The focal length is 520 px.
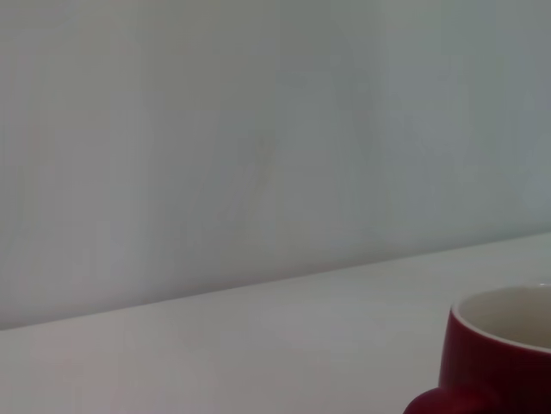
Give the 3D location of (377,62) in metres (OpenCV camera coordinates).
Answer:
(0.125, -0.170, 0.610)

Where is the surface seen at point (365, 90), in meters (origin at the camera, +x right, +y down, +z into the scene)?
(0.111, -0.137, 0.612)

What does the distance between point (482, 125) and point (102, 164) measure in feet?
1.56

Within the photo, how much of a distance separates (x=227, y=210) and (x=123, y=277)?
0.13m

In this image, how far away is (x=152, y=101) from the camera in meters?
0.52

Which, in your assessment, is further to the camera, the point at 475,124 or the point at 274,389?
the point at 475,124

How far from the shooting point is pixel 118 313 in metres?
0.53

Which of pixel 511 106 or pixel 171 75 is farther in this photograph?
pixel 511 106

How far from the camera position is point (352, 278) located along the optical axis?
59.1cm

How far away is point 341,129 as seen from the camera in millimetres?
609

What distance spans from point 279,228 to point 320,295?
9.8 cm

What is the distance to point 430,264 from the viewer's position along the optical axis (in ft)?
2.05

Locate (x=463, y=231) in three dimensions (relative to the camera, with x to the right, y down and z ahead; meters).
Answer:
(0.259, 0.030, 0.707)

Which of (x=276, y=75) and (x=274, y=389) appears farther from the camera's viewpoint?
(x=276, y=75)

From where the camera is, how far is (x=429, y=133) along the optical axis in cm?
65.7

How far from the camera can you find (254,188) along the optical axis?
578 millimetres

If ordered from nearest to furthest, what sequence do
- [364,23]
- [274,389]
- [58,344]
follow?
[274,389] < [58,344] < [364,23]

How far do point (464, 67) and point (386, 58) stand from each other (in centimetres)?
11.5

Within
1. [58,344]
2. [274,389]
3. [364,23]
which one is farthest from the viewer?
[364,23]

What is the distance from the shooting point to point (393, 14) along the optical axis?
607mm

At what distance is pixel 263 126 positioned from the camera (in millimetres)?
569

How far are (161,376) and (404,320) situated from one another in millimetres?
211

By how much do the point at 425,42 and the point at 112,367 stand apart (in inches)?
19.57
